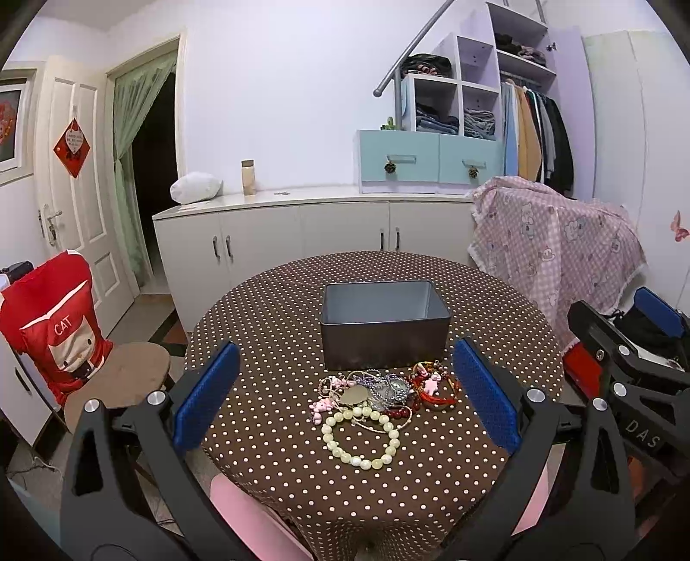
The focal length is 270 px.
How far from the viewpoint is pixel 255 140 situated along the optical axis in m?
1.360

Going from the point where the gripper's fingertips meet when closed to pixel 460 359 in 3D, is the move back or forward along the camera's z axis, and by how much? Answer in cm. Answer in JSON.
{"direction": "back", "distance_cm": 2.8}

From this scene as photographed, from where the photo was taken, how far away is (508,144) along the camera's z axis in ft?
3.396

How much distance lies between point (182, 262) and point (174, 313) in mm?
745

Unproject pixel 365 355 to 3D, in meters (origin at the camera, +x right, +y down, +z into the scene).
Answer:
(0.021, 0.098, 0.283)

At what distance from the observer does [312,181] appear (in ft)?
4.806

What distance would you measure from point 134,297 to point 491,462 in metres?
2.551

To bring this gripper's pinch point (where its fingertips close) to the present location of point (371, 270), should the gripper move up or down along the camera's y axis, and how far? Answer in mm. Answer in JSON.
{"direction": "up", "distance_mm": 27}

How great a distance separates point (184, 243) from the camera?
110.7cm

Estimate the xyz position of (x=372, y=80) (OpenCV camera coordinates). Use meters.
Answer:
(0.147, -1.051, 1.237)

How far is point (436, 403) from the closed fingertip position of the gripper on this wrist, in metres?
0.158

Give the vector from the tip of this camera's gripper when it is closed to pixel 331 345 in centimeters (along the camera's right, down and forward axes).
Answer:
(-1.6, 4.9, 14.6)

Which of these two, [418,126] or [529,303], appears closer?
[529,303]

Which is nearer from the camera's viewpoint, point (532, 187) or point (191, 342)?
point (191, 342)

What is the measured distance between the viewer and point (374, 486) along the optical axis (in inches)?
6.27

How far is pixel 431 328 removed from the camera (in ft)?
0.889

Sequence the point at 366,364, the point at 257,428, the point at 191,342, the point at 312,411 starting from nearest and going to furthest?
the point at 257,428 < the point at 312,411 < the point at 366,364 < the point at 191,342

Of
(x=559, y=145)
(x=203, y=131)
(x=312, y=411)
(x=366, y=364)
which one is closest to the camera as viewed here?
(x=312, y=411)

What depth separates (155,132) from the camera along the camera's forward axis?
1532mm

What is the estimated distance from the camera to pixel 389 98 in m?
1.280

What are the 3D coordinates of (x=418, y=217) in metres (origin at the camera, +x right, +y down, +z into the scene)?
(0.307, -0.213, 1.111)

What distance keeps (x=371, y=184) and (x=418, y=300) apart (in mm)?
893

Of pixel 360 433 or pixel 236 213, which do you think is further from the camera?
pixel 236 213

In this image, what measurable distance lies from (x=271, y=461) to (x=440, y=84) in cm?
143.4

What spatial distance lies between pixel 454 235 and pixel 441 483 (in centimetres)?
112.3

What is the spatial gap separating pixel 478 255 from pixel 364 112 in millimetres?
973

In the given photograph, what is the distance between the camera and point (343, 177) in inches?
57.44
